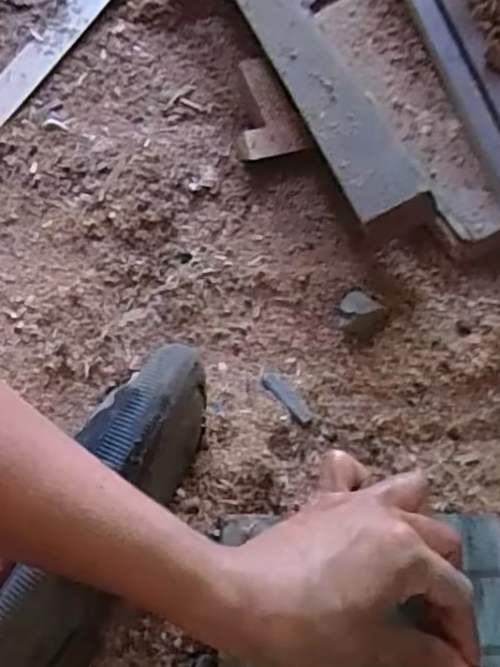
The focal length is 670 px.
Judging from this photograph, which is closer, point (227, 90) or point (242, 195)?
point (242, 195)

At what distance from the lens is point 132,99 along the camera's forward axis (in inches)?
25.45

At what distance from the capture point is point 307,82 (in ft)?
1.840

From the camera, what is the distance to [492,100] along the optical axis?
54.4cm

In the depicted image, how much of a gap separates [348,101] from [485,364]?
0.226 m

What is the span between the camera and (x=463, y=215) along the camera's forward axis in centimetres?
52.4

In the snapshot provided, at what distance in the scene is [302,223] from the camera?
22.19 inches

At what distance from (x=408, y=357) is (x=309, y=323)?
0.078 metres

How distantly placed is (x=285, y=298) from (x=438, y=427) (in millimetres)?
151

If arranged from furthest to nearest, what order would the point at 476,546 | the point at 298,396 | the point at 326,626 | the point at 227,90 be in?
the point at 227,90 > the point at 298,396 > the point at 476,546 > the point at 326,626

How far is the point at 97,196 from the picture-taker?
58.8cm

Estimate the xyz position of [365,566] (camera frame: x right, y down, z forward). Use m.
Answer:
(0.054, 0.109, 0.312)

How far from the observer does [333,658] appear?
31.0 centimetres

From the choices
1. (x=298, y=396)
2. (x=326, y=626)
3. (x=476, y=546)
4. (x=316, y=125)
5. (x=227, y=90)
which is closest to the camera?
(x=326, y=626)

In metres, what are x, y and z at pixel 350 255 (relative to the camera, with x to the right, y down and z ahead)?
(0.079, -0.061, 0.539)

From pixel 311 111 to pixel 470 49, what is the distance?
14.0 cm

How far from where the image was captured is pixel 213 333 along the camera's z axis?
20.56 inches

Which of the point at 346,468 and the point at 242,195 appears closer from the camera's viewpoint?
the point at 346,468

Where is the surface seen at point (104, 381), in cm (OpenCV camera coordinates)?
(-11.0, 3.7, 50.4)

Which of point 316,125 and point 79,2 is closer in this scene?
point 316,125

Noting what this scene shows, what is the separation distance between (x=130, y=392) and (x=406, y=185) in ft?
0.800

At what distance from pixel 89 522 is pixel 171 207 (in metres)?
0.347

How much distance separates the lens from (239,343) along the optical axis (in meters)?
0.517
